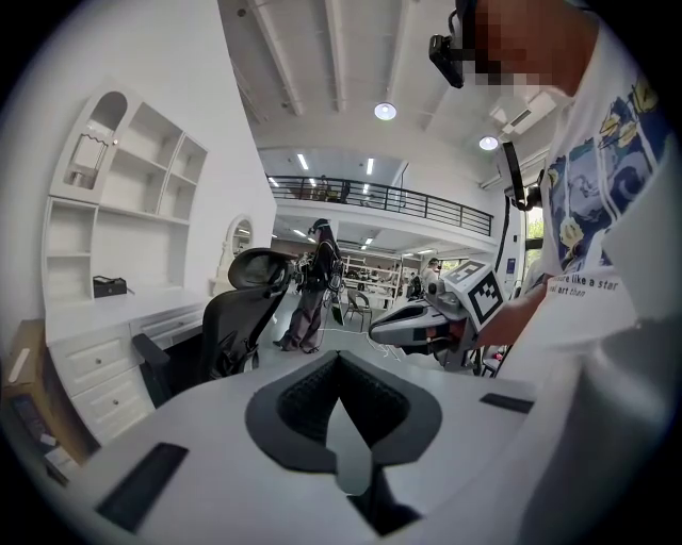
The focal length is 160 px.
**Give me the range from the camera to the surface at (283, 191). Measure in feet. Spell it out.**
Sixteen feet.

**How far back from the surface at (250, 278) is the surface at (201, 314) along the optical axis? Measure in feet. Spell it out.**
One foot.

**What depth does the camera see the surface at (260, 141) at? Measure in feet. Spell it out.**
Fifteen feet.

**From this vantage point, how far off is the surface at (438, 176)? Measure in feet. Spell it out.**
Fifteen feet.

